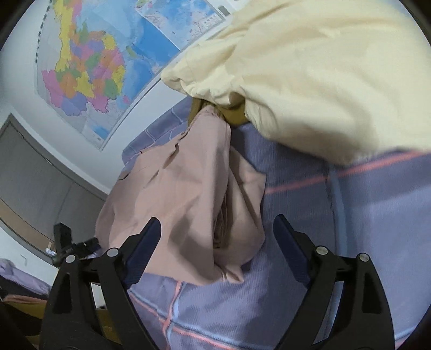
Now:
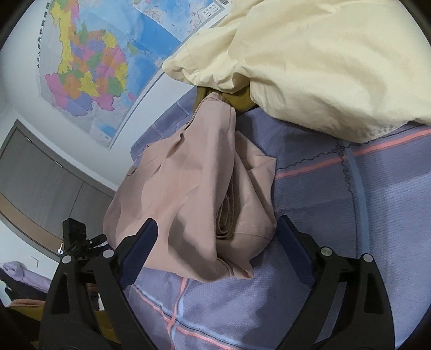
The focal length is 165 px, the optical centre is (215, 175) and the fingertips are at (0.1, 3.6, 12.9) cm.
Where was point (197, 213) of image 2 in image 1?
[194, 223]
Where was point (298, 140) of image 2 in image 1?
[287, 159]
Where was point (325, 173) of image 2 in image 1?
[309, 191]
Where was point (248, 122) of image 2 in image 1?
[241, 137]
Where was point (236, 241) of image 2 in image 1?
[229, 249]
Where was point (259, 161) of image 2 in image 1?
[250, 177]
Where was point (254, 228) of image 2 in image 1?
[246, 238]
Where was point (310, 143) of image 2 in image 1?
[297, 163]
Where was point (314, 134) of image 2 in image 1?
[302, 155]
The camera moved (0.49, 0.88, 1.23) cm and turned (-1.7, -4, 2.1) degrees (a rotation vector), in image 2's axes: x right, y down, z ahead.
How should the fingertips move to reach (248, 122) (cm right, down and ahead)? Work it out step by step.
In image 1: (241, 137)
Lens distortion: small
With the camera's turn undone = (241, 137) rotated by (1.7, 4, -2.1) degrees = (252, 130)
Shift in y = 130 − 122 = 8 px, too small to triangulate
Depth ≈ 21.4 cm
Right of the camera ≈ 4.5 cm
Down from the camera ≈ -7.4 cm
Offset = (right, down, depth) − fingertips = (4.5, -7.4, 21.4) − (0.1, 3.6, 12.9) = (4.4, -11.0, 8.5) cm
Is that point where the fingertips would close? no
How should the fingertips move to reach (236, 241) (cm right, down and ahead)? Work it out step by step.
In image 1: (229, 249)
Lens distortion: small
With the camera's turn undone = (229, 249) rotated by (1.7, 4, -2.1) degrees = (243, 243)
Shift in x = 243 − 236 = 7 px, too small to triangulate
Depth ≈ 11.3 cm
Right of the camera ≈ 1.6 cm
Down from the camera ≈ 4.8 cm
Offset = (right, down, depth) − fingertips = (1.6, 4.8, 11.3) − (0.1, 3.6, 12.9) = (1.5, 1.2, -1.6) cm
Is that point where the fingertips would close? yes
